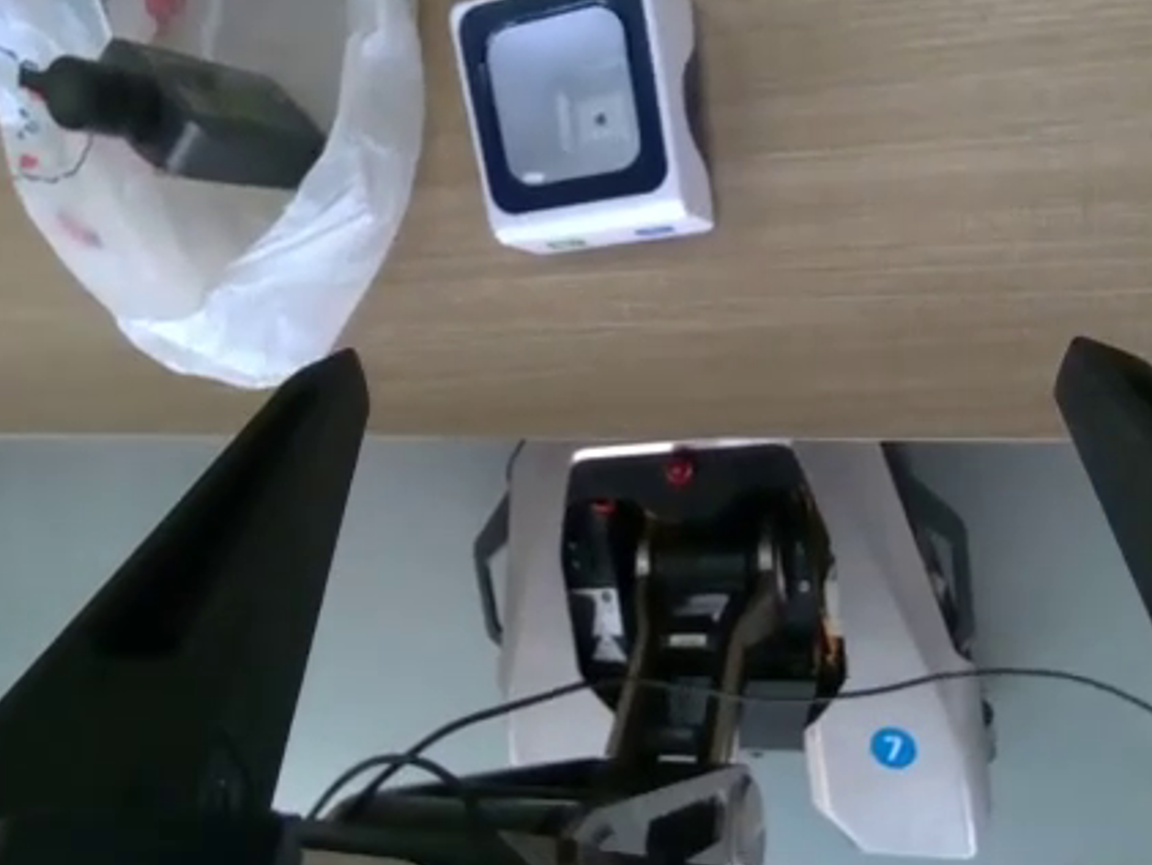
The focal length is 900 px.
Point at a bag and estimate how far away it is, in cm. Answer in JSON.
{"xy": [181, 275], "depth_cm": 46.1}
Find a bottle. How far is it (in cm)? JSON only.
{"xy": [206, 119], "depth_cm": 42.1}
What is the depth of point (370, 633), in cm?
138.2
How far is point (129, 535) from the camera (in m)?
1.52
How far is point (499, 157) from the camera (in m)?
0.39
